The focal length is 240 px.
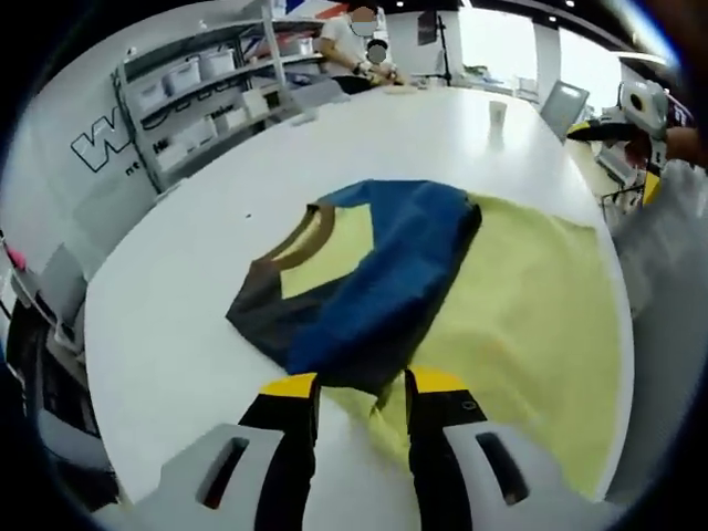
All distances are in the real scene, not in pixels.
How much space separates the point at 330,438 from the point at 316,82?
3.93m

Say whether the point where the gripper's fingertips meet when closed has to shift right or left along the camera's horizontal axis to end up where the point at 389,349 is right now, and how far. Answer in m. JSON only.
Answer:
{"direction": "right", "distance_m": 0.027}

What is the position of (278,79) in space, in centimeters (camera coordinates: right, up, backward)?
(-83.4, 194.1, -177.1)

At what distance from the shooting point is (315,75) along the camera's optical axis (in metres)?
2.69

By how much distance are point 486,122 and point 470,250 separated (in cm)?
64.3

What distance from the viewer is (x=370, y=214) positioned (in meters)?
0.30

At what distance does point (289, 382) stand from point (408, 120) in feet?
2.51

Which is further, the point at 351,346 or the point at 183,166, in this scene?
the point at 183,166

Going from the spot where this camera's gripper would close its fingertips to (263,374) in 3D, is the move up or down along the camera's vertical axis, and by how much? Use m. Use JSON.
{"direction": "down", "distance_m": 0.047}

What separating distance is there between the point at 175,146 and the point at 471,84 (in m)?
3.45

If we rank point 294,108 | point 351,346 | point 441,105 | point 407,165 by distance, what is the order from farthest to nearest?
point 294,108
point 441,105
point 407,165
point 351,346

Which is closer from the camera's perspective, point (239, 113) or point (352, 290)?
point (352, 290)

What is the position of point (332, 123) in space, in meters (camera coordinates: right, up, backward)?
(-0.091, 0.498, -0.715)

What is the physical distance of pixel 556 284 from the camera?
7.34 inches

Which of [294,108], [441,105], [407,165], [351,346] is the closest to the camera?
[351,346]

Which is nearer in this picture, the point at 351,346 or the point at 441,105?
the point at 351,346

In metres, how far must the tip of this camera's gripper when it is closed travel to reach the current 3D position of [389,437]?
0.07

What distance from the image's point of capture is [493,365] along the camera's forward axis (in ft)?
0.50

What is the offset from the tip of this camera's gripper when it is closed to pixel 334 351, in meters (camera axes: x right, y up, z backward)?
(-0.015, -0.014, -0.043)

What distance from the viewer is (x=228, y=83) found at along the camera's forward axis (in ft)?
5.93

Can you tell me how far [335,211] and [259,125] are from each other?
2815 mm

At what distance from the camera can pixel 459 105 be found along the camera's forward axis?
30.57 inches

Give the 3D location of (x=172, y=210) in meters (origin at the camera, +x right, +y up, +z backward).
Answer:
(-0.531, 0.156, -0.501)

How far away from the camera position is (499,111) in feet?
1.77

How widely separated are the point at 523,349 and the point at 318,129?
2.605ft

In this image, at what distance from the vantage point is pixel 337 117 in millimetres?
769

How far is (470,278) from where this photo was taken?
215 mm
